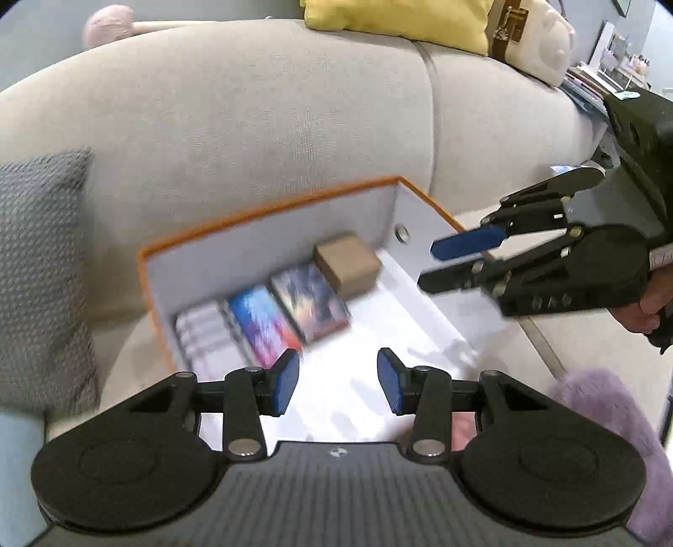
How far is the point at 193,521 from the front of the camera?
0.037 metres

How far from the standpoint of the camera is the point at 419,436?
0.064 m

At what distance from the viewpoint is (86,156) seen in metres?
0.202

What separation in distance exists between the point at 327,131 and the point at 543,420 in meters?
0.347

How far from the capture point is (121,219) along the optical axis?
0.250m

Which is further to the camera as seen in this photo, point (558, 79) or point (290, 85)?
point (558, 79)

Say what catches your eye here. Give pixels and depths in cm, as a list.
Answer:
- light grey sofa (252, 126): 28.6 cm

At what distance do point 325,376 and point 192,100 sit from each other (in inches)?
11.94

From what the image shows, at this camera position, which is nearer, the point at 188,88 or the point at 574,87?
the point at 188,88

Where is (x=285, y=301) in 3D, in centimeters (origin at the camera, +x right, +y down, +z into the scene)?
(-5.5, 2.2, 32.9)

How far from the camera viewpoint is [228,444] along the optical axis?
61 mm

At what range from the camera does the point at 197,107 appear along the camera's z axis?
0.250m

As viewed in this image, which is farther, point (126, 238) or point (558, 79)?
point (558, 79)

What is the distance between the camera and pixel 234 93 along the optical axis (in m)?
0.263

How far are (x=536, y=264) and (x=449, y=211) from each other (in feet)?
1.185

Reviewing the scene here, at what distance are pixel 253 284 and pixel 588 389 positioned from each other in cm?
41.2

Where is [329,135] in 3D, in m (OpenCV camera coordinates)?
(-0.011, -0.167, 0.336)

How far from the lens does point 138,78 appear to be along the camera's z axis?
20.9 centimetres
